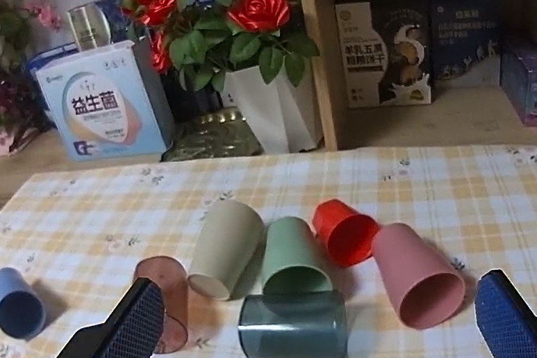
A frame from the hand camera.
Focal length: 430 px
Q1. If you scanned the image starting at its right edge, which would you reach last, the blue cup at (16, 304) or the green cup at (294, 258)?
A1. the blue cup

Q2. If this shot were displayed mirrored, like a selfie preview, is the red cup at (344, 231) on the right or left of the blue cup at (16, 304)?
A2. left

Q3. Pushing the beige cup at (226, 248) over toward the red cup at (344, 231): right or left, camera view?
A3. right

Q4. In photo terms, if a rope tied to the pink cup at (417, 276) is pulled leftwards, does the pink cup at (417, 276) move toward the centre or away from the centre?
A4. toward the centre

Q5. From the camera's view, is the claim 'the pink cup at (417, 276) is not right of the beige cup at (226, 248)' mistaken?
A5. yes

